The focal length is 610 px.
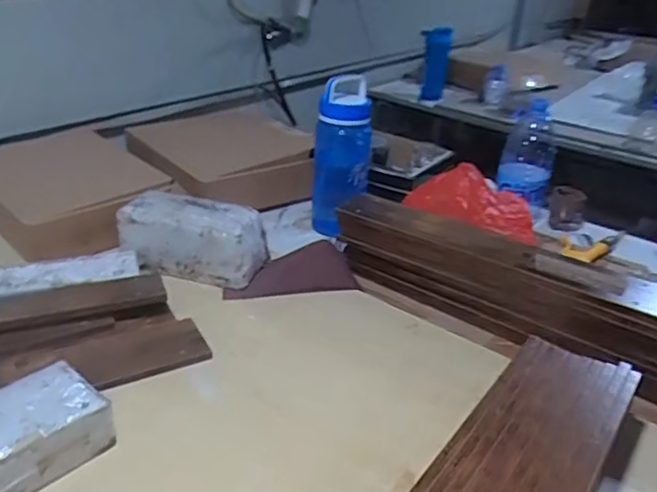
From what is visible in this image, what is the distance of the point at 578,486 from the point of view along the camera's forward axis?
1.746ft

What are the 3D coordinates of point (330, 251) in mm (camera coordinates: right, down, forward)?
(3, 9, 1008)

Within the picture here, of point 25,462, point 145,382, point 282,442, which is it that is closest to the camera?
point 25,462

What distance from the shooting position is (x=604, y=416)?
0.601 m

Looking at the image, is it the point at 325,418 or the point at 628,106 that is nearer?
the point at 325,418

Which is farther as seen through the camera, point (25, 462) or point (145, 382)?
point (145, 382)

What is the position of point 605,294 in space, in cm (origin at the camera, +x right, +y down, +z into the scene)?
(35.3, 6.1, 76.9)

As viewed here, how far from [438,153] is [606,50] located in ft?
5.515

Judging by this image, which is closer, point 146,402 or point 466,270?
point 146,402

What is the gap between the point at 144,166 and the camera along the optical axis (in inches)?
42.26

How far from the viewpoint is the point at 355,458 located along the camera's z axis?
66.1 cm

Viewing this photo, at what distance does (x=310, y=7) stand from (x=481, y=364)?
50.93 inches

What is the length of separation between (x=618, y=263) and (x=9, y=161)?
108.9cm

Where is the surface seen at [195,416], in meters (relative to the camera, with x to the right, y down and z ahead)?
(-0.153, 0.196, 0.696)

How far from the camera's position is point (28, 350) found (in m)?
0.755

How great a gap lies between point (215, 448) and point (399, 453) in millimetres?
201

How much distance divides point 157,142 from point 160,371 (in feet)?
2.108

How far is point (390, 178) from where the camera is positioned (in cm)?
118.6

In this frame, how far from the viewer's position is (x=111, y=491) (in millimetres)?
603

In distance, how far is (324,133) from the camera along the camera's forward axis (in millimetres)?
1089

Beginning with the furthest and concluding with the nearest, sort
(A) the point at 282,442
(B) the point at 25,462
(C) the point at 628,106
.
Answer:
(C) the point at 628,106, (A) the point at 282,442, (B) the point at 25,462

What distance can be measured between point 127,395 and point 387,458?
0.310m

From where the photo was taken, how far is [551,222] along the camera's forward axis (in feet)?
3.893
